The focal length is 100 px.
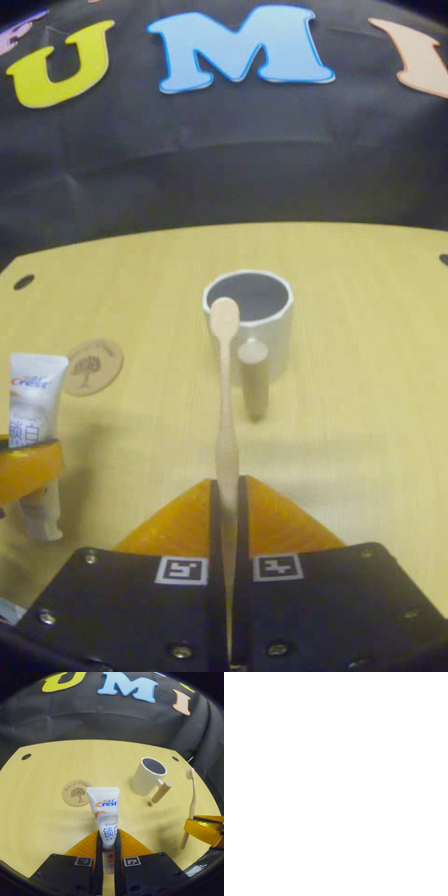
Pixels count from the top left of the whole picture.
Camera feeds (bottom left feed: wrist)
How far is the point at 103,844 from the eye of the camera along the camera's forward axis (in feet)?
0.33

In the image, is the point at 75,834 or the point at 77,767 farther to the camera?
the point at 77,767

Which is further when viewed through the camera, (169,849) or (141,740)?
(141,740)

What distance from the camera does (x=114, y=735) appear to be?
524 mm

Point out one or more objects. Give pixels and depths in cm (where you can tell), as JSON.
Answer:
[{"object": "cup", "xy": [147, 776], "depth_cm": 23.9}, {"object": "white toothpaste tube", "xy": [104, 808], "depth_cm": 9.6}, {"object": "toothbrush", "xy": [193, 804]}, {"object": "round cork coaster", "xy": [76, 792]}]

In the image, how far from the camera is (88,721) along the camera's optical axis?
0.43m

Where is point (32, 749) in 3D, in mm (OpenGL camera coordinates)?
(-455, 233, -403)

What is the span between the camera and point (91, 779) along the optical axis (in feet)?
1.01

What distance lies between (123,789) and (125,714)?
18.32 inches

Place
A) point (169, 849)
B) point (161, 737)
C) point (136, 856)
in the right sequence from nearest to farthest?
1. point (136, 856)
2. point (169, 849)
3. point (161, 737)

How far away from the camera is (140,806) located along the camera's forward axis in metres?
0.27

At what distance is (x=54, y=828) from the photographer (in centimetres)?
18.8

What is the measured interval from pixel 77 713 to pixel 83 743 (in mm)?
205

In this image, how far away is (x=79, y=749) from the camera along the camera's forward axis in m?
0.42

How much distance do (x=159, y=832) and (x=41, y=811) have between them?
328 mm

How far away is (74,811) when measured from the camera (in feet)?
0.75

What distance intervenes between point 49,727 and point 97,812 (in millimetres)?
619

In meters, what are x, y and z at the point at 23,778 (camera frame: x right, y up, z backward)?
(-0.332, 0.027, -0.261)
